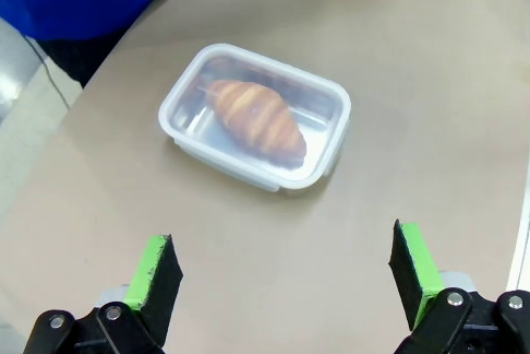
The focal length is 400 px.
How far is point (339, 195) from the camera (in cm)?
43.4
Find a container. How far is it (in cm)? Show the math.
Position in the image: (317, 103)
Opposite edges: (173, 88), (338, 150)
Size in the image = sqrt((338 - 173)^2 + (150 - 88)^2) = 176 px
True size ≈ 19.4 cm
Distance from the camera = focal length * true size / size in the image = 400 * 19.4 / 176 = 44.1 cm
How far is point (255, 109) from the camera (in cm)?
43.5
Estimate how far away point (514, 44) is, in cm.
53.9
